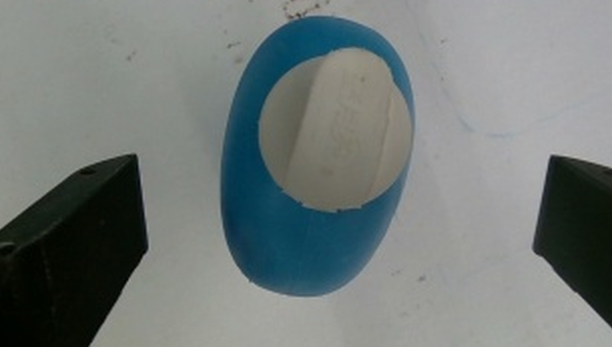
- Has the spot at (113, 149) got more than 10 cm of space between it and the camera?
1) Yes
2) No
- 1
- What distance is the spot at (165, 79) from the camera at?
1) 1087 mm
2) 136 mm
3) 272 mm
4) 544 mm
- 3
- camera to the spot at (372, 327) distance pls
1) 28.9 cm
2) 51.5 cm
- 1
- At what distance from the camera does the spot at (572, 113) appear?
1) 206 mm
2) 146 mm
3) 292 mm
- 3
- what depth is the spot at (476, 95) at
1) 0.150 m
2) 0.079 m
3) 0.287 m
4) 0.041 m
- 3
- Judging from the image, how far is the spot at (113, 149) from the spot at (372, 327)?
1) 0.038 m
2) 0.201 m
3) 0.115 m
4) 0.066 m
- 2
